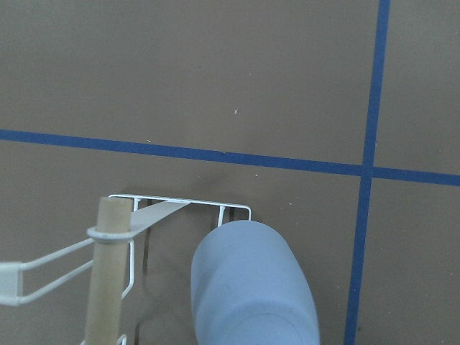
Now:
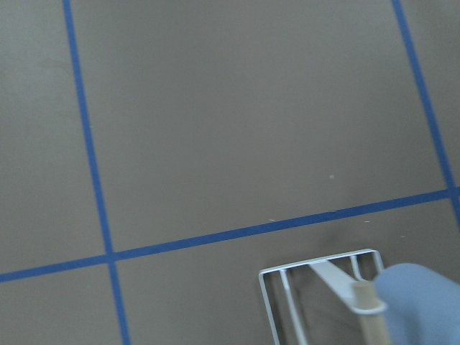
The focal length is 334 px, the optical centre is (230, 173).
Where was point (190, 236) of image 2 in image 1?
[46, 129]
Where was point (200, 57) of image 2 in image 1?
out of view
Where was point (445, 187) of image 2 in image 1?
[361, 163]
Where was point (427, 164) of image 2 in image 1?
[349, 129]
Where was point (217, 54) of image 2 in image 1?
out of view
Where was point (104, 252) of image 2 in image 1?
out of view
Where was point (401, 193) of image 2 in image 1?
[306, 154]
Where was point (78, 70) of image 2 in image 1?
out of view
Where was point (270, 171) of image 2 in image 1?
[164, 81]
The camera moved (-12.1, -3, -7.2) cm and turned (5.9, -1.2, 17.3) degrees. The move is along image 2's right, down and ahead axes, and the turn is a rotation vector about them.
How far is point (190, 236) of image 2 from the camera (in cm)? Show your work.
In image 1: (46, 129)
Lens distortion: small
Without the rotation = (46, 129) rotated by (-5.9, 1.2, -17.3) degrees = (55, 218)
Shift in x = 55 - 190 = -135 px
Pixels from centre = 55 - 230 = -175 px
Depth = (focal length * move right - pixels from centre * move ahead) / shift = (334 * (-12.1) - (-175) * (-7.2)) / (-135) = (-4041.4 - 1260) / (-135) = -5301.4 / (-135) = 39.3 cm
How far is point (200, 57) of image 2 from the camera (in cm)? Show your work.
In image 1: out of view, so can't triangulate
Depth by eye: about 41.3 cm
